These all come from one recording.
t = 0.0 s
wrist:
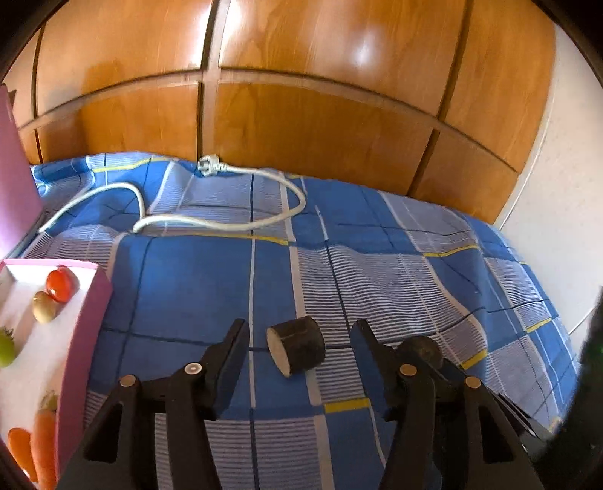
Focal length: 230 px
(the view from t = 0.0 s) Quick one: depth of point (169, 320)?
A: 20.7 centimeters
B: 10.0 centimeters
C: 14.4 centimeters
C
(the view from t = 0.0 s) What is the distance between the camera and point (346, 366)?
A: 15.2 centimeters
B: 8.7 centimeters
A
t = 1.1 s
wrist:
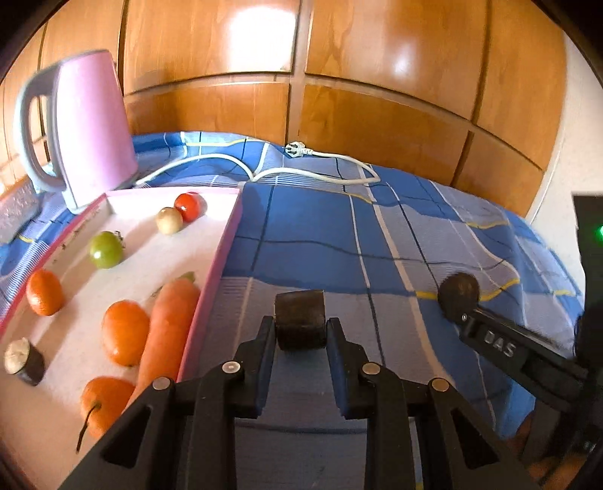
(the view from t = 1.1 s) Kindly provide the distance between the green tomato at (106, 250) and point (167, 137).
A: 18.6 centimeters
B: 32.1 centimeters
B
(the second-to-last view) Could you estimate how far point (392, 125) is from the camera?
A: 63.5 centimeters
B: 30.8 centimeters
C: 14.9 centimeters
B
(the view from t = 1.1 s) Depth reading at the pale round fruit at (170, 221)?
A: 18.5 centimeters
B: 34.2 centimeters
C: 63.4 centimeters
A
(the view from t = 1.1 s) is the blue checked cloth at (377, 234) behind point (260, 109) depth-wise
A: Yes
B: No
B
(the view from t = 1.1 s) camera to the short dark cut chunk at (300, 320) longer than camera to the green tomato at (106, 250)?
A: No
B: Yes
A
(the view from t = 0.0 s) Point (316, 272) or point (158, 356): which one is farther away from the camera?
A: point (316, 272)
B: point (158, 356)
A
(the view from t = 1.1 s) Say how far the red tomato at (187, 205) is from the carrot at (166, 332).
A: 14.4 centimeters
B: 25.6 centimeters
A
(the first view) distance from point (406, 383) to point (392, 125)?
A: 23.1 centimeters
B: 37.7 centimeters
B
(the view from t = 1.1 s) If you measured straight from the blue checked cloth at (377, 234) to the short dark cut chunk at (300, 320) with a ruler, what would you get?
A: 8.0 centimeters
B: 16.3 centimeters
B
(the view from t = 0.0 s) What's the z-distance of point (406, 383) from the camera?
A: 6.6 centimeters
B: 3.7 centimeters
A
